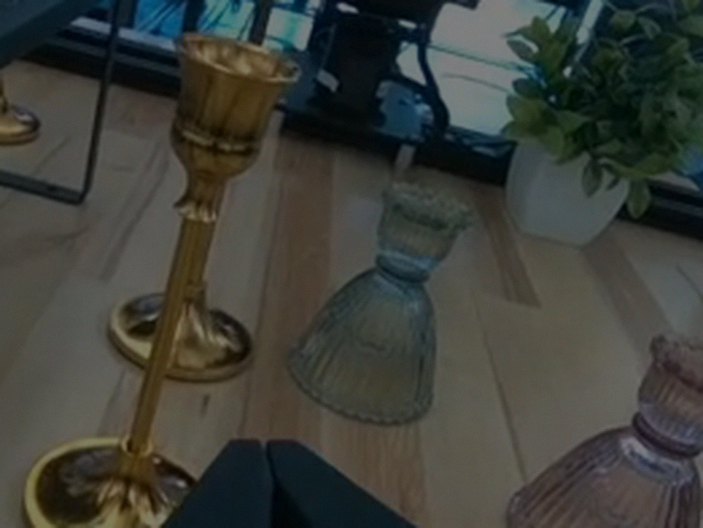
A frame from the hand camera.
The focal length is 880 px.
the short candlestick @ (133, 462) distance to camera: 11.2 inches
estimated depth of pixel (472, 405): 17.3 inches
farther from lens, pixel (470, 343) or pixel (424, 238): pixel (470, 343)
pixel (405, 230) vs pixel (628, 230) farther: pixel (628, 230)
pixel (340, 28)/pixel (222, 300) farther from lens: pixel (340, 28)
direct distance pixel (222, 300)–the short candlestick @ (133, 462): 7.0 inches
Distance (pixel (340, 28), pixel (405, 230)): 14.9 inches
